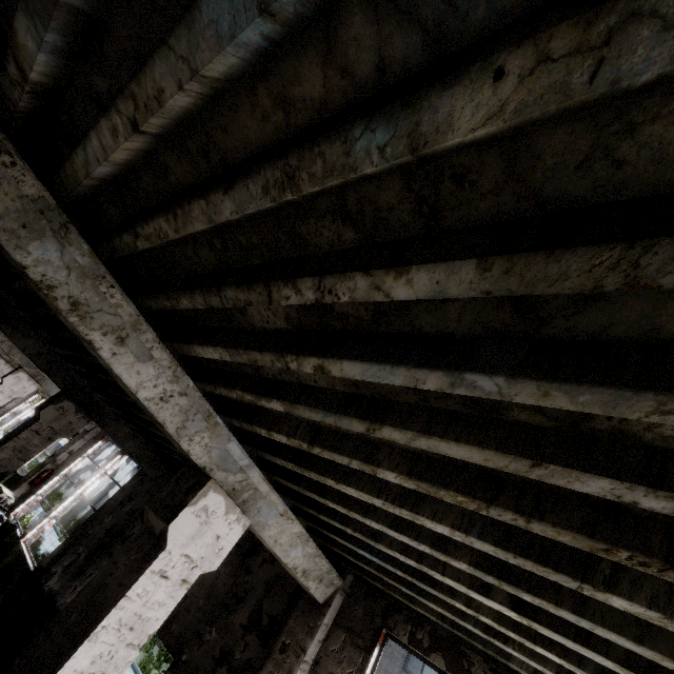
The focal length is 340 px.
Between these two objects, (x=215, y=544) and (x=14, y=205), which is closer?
(x=14, y=205)

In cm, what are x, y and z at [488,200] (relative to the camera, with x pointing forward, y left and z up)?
(117, -53, 47)

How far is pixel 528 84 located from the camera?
818 mm

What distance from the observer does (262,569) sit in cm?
606

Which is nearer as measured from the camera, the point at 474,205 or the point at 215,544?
the point at 474,205

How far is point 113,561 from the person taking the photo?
3197mm

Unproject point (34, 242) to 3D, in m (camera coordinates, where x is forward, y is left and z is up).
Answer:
(2.39, 2.15, 0.67)

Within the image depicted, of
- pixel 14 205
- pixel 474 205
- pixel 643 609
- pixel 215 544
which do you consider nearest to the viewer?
pixel 474 205

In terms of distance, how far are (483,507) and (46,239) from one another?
3.47m

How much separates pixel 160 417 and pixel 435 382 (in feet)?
8.73

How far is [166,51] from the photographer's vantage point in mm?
1319

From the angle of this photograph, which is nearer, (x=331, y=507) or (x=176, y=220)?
(x=176, y=220)

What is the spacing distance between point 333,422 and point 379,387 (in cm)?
52

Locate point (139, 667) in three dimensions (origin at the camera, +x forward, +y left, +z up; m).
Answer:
(11.79, 6.91, -11.55)

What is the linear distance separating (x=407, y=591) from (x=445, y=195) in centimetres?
468

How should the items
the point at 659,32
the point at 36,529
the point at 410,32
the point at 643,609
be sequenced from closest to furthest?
the point at 659,32 → the point at 410,32 → the point at 643,609 → the point at 36,529

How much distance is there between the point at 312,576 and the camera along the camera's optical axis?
4754 mm

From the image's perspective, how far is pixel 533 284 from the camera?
110cm

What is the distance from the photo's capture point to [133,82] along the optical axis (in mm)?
1518

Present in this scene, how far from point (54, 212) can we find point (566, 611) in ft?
14.7

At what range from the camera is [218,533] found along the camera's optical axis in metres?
3.51

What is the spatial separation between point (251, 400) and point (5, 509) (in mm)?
10338

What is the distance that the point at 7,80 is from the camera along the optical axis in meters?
2.07
